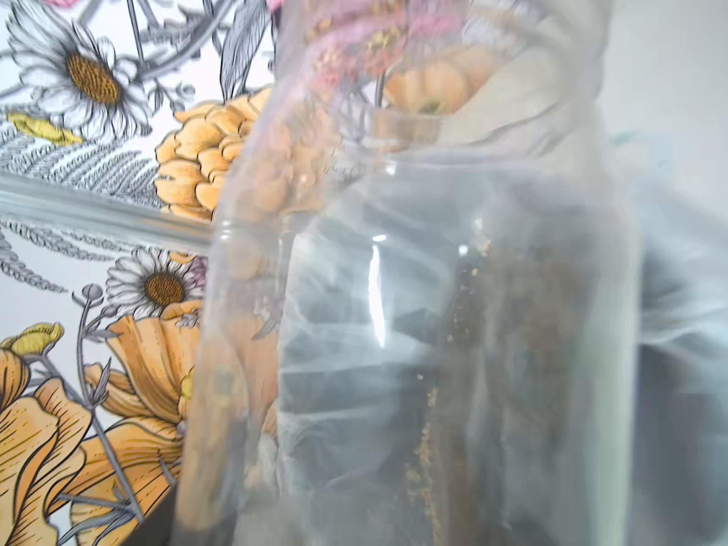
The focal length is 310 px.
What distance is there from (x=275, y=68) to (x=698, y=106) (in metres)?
0.415

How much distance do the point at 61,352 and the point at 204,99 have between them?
0.985 ft

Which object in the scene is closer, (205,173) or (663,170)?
(663,170)

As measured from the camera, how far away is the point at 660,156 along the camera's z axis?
12.43 inches

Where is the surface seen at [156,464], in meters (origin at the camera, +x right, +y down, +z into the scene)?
(-0.217, 0.186, 0.309)

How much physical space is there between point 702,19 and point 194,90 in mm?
516

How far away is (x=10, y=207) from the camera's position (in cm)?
32.2

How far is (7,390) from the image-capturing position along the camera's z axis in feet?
0.854

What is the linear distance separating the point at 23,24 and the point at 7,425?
0.332 meters

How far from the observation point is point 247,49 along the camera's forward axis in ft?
1.048

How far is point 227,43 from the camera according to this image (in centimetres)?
30.8

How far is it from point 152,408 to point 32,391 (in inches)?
4.08

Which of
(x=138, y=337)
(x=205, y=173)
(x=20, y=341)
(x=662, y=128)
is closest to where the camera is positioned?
(x=20, y=341)

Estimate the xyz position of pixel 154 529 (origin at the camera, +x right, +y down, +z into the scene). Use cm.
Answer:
(-4.2, 4.8, 6.0)

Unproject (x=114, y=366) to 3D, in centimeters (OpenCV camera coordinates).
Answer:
(-27.9, 9.7, 32.5)

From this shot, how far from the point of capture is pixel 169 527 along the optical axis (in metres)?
0.061

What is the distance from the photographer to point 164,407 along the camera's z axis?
337mm

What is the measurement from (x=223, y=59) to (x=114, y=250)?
27.2 cm

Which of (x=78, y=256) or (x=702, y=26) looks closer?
(x=702, y=26)

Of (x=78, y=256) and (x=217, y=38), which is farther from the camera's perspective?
(x=78, y=256)

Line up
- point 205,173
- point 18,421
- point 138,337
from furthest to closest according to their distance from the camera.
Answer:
1. point 205,173
2. point 138,337
3. point 18,421

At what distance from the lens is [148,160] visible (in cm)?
37.0

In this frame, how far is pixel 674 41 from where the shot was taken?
1.049ft
